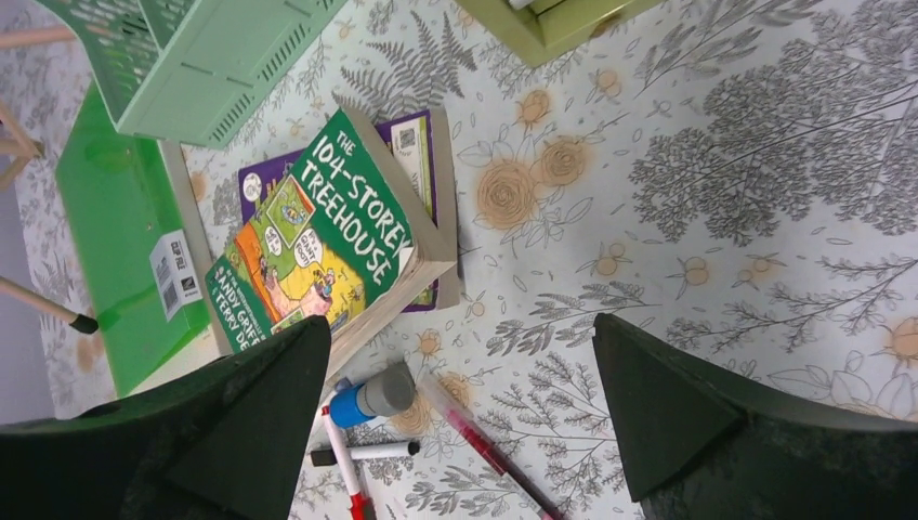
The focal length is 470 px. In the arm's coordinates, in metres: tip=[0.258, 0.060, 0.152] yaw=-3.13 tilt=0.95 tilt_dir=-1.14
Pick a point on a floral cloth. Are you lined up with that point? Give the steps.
Floral cloth: pixel (686, 179)
Going straight down, the gripper lands at: (587, 286)
Offset right in the image: about 0.054 m
Offset up in the image: about 0.059 m
Image right, in the arm's axes = (cos(yaw), sin(yaw)) = (cos(-3.13), sin(-3.13)) = (-1.000, -0.012)
Image up, in the arm's axes = (-sin(yaw), cos(yaw)) = (0.012, -1.000)
Move = offset right * image right + offset up * image up = 0.054 * (-1.000, -0.012) + 0.059 * (0.012, -1.000) = (-0.053, -0.060) m
Goal = tip + move = (0.258, 0.060) + (-0.053, -0.060) = (0.205, 0.000) m
Distance to move = sqrt((-0.053)^2 + (-0.060)^2) = 0.080 m
Lined up (within 0.02 m)? 0.080 >= 0.02, so no
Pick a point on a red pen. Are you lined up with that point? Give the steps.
Red pen: pixel (454, 412)
Going straight down, the gripper lands at: (587, 286)
Offset right in the image: about -0.088 m
Offset up in the image: about -0.088 m
Image right, in the arm's axes = (cos(yaw), sin(yaw)) = (cos(-3.13), sin(-3.13)) = (-1.000, -0.012)
Image up, in the arm's axes = (-sin(yaw), cos(yaw)) = (0.012, -1.000)
Move = offset right * image right + offset up * image up = -0.088 * (-1.000, -0.012) + (-0.088) * (0.012, -1.000) = (0.087, 0.089) m
Goal = tip + move = (0.258, 0.060) + (0.087, 0.089) = (0.345, 0.149) m
Distance to move = sqrt(0.087^2 + 0.089^2) = 0.124 m
Lined up (within 0.02 m)? 0.124 >= 0.02, so no
